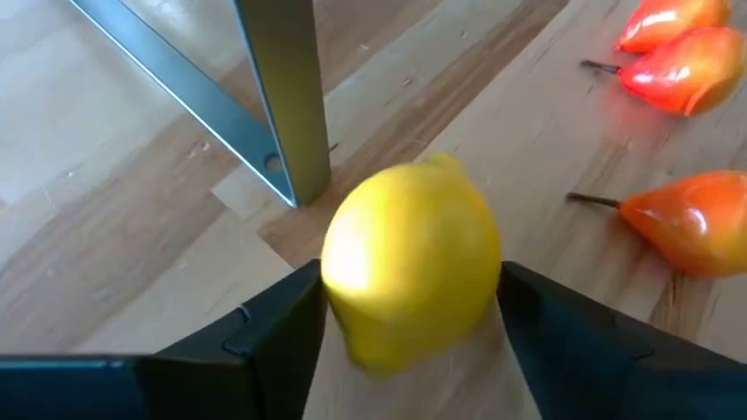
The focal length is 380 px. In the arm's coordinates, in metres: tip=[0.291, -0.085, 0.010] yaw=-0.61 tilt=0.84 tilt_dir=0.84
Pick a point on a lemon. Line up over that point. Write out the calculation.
Lemon: at (411, 263)
Going straight down, the gripper lands at: (411, 279)
Error right in the picture ≈ -0.008 m
Error up in the picture ≈ -0.007 m, ignoring height (the point only appears above the landing spot because of the viewpoint)
Picture right, in the arm's axes = (cos(yaw), sin(yaw)) = (cos(-0.61), sin(-0.61)) = (0.820, -0.573)
Picture up, in the arm's axes = (-sin(yaw), cos(yaw)) = (0.573, 0.820)
Move = error right × picture right + error up × picture up = -0.008 × (0.820, -0.573) + (-0.007) × (0.573, 0.820) = (-0.011, -0.001) m
Target = tip + move = (0.291, -0.085) + (-0.011, -0.001) = (0.280, -0.086) m
Length of the move = √((-0.011)² + (-0.001)²) = 0.011 m
Lined up before moving (within 0.02 m)? 0.011 < 0.02, so yes
